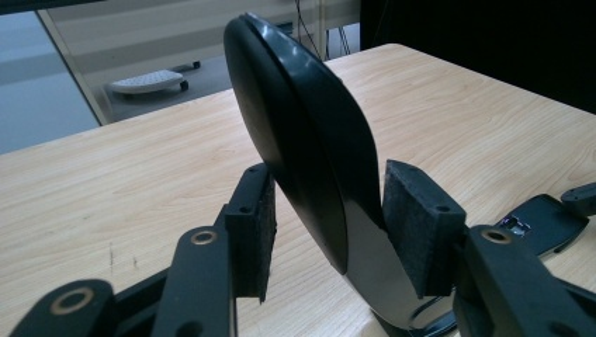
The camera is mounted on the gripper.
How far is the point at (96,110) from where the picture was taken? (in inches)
About 51.8 inches.
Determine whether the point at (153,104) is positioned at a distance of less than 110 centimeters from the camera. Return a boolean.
False
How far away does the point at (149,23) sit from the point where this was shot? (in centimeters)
About 128.3 centimeters.
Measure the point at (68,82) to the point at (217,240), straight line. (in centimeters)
About 146.0 centimeters.
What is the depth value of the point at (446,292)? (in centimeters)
About 7.6 centimeters.
